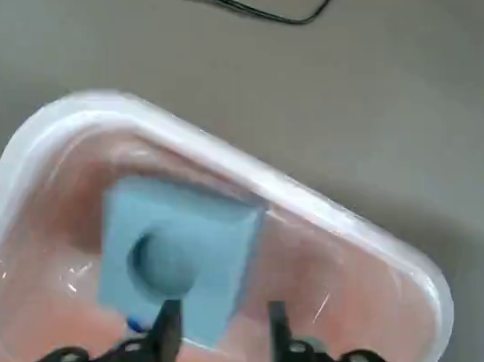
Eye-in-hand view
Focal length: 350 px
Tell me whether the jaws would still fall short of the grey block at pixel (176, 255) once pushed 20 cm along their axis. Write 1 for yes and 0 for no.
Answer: 0
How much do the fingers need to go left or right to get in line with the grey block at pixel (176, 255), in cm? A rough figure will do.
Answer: left 5
